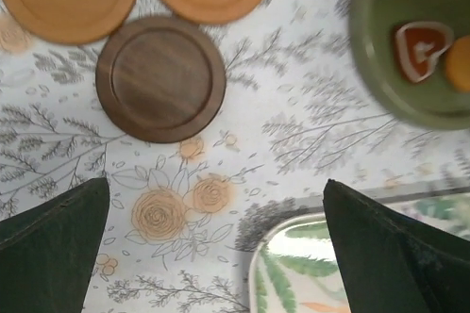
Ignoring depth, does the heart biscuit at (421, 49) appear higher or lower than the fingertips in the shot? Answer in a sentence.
The heart biscuit at (421, 49) is higher in the shot.
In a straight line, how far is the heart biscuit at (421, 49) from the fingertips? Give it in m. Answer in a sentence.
Measured at the fingertips, my distance to the heart biscuit at (421, 49) is 0.221m.
